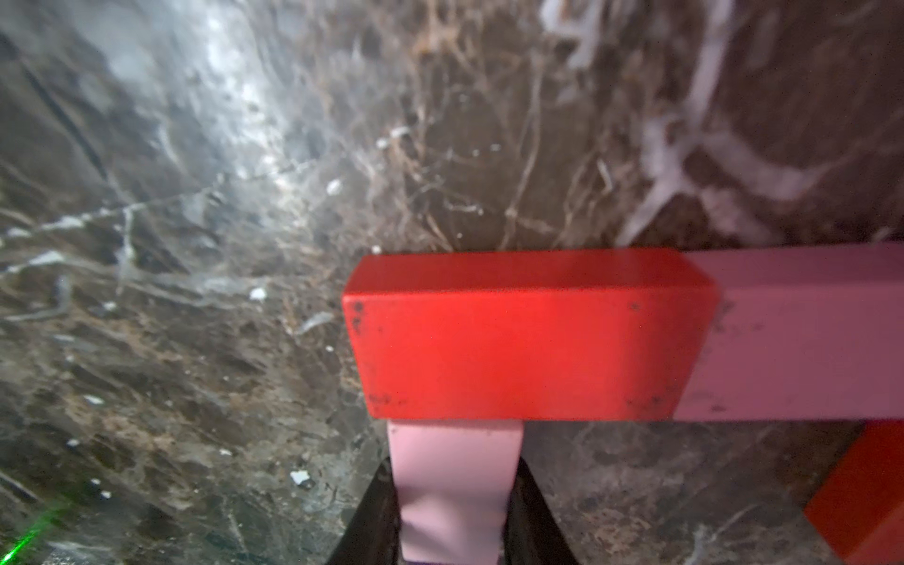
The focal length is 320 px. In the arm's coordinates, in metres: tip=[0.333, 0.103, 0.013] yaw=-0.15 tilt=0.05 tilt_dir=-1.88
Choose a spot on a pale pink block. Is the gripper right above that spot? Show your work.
Pale pink block: pixel (456, 514)
Where the gripper would land: (450, 471)
Gap right in the picture ~ 0.001 m
Gap up in the picture ~ 0.005 m, ignoring height (the point only appears below the landing spot because of the viewpoint)
Picture right, in the arm's axes = (cos(yaw), sin(yaw)) = (cos(-0.15), sin(-0.15)) = (0.989, -0.149)
Picture up, in the arm's axes = (-sin(yaw), cos(yaw)) = (0.149, 0.989)
Move = gap right * picture right + gap up * picture up = 0.001 * (0.989, -0.149) + 0.005 * (0.149, 0.989) = (0.002, 0.005) m
New position = tip + move = (0.333, 0.103) + (0.002, 0.005) = (0.335, 0.108) m
Distance to move = sqrt(0.002**2 + 0.005**2) = 0.005 m
Lined up (within 0.02 m)? 0.005 < 0.02, so yes
